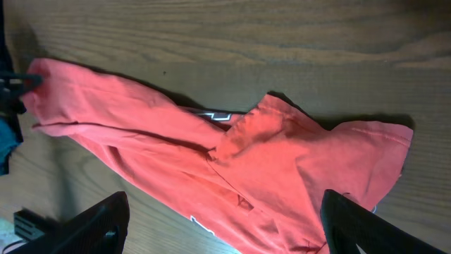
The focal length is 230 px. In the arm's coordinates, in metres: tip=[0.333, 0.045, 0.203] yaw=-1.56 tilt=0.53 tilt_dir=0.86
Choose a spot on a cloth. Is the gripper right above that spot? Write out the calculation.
Cloth: at (243, 173)
Spot straight below the gripper: (287, 145)
Offset right in the image ≈ -0.054 m
Offset up in the image ≈ -0.040 m
Image right, in the arm's axes = (cos(yaw), sin(yaw)) = (cos(-1.56), sin(-1.56)) = (0.011, -1.000)
Image up, in the arm's axes = (-sin(yaw), cos(yaw)) = (1.000, 0.011)
Move = offset right * image right + offset up * image up = -0.054 * (0.011, -1.000) + (-0.040) * (1.000, 0.011) = (-0.041, 0.054) m
New position = tip + move = (0.333, 0.045) + (-0.041, 0.054) = (0.292, 0.099) m
Distance to move = sqrt((-0.041)^2 + 0.054^2) = 0.068 m
Lined up (within 0.02 m)? 0.068 >= 0.02, so no
